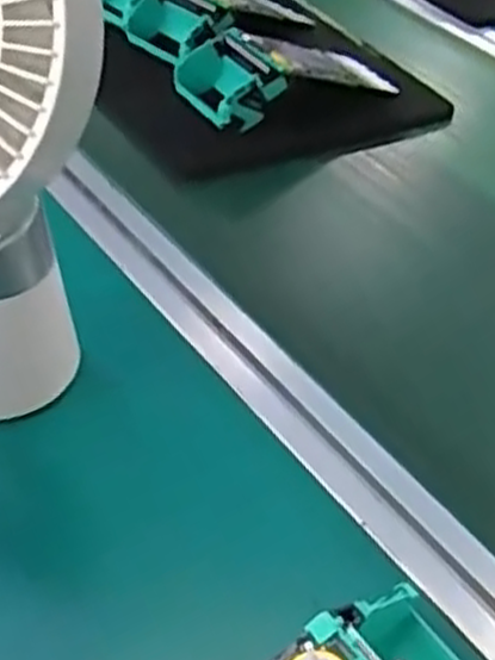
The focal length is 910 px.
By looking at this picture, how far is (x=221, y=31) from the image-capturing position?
662 mm

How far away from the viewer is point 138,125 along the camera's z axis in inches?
24.45

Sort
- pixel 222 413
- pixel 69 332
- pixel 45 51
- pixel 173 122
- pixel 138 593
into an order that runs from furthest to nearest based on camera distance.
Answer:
pixel 173 122
pixel 138 593
pixel 222 413
pixel 69 332
pixel 45 51

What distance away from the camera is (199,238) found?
0.63 metres

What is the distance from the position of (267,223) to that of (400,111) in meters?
0.15

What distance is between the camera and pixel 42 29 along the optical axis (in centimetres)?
28.7

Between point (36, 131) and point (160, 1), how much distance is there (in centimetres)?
46.7

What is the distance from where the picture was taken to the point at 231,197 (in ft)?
2.07

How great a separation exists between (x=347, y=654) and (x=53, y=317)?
0.20 metres

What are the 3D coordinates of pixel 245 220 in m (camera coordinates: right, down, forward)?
(-0.002, -0.077, 0.638)

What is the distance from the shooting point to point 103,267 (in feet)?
1.62

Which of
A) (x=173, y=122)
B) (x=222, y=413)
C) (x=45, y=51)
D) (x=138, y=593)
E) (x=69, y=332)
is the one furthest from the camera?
(x=173, y=122)

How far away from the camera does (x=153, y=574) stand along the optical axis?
561 millimetres

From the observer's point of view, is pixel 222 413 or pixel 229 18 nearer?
pixel 222 413

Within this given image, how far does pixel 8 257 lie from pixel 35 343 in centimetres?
4.6

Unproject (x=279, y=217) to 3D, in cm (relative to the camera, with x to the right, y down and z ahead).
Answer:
(2.3, -8.1, 65.0)

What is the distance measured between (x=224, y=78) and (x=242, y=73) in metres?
0.01

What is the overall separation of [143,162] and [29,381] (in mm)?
216

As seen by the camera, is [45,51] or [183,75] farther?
[183,75]

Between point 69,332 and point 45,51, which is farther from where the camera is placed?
point 69,332

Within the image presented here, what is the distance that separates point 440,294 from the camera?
770 mm

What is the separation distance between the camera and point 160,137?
0.62 m

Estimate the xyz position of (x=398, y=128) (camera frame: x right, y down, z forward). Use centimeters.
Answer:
(11.7, -15.6, 69.9)
